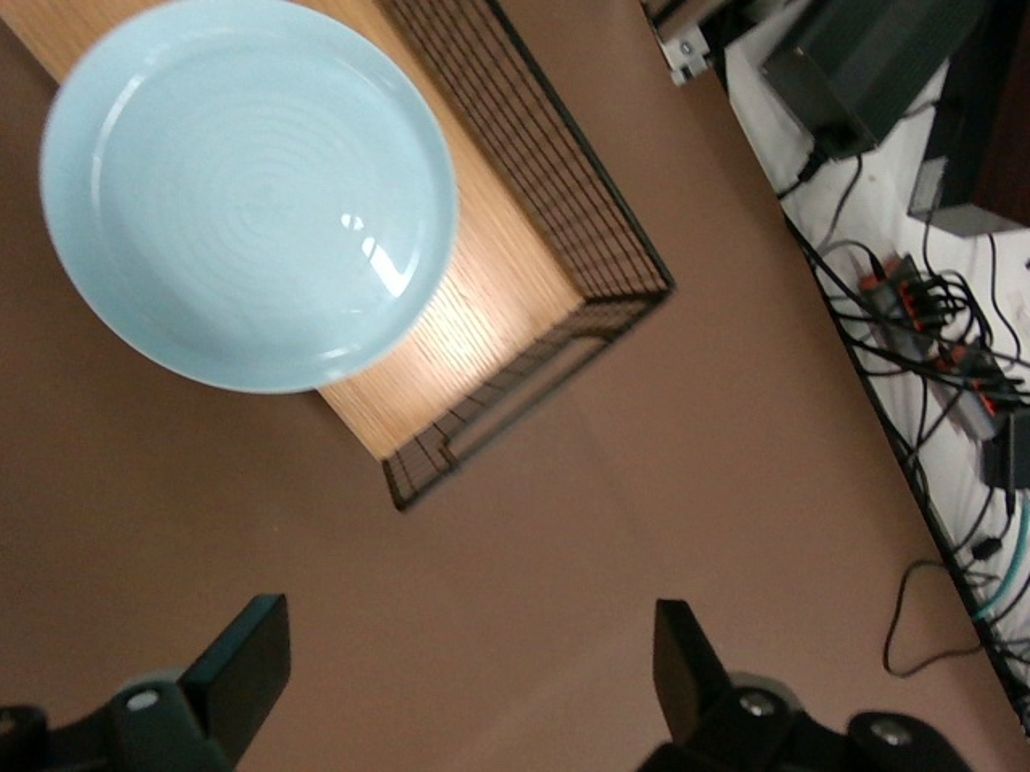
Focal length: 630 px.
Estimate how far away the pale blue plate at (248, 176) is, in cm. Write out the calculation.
Real span ≈ 18.5 cm
Edge pixels: (42, 196), (456, 196)
Span in the image = 456 − 42 = 414 px
Distance = focal length × real span ÷ span in the image = 630 × 18.5 ÷ 414 = 28.2 cm
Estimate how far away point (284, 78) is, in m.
0.30
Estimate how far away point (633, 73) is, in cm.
51.8
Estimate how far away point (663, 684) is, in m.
0.14
